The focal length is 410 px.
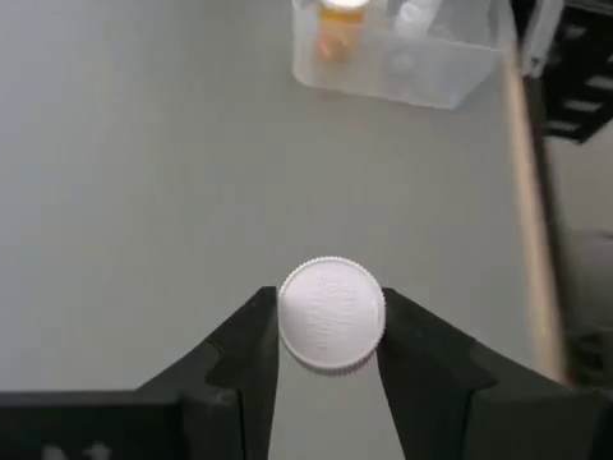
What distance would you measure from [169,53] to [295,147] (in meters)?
0.166

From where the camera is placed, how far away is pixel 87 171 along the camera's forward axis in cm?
34.5

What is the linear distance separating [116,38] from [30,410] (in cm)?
46.0

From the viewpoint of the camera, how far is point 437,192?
38.2 centimetres

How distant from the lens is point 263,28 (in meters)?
0.439

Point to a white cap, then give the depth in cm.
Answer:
[332,313], 9.5 cm

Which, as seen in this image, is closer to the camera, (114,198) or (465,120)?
(114,198)

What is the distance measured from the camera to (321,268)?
0.101 metres

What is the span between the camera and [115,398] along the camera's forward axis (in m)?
0.035

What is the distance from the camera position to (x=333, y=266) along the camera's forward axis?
101 mm

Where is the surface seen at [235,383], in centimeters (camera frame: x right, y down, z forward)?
(-1.1, 2.3, 6.0)

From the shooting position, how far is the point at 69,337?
290 millimetres

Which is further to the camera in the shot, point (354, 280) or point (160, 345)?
point (160, 345)

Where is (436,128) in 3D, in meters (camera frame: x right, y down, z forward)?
(0.127, -0.100, 0.413)

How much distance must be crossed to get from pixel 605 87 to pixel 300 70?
471 mm

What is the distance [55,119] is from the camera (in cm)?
36.1

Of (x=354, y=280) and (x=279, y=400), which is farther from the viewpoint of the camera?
(x=279, y=400)

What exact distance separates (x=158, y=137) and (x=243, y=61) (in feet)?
0.398
